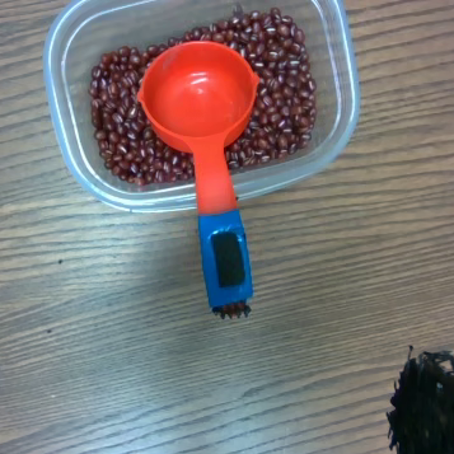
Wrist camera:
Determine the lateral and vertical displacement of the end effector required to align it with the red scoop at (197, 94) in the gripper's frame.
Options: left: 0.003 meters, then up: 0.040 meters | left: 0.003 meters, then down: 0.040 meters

left: 0.003 meters, then up: 0.040 meters

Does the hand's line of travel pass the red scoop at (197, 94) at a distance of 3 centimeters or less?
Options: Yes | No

No

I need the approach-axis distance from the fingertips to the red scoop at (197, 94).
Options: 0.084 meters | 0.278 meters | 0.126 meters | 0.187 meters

0.187 meters

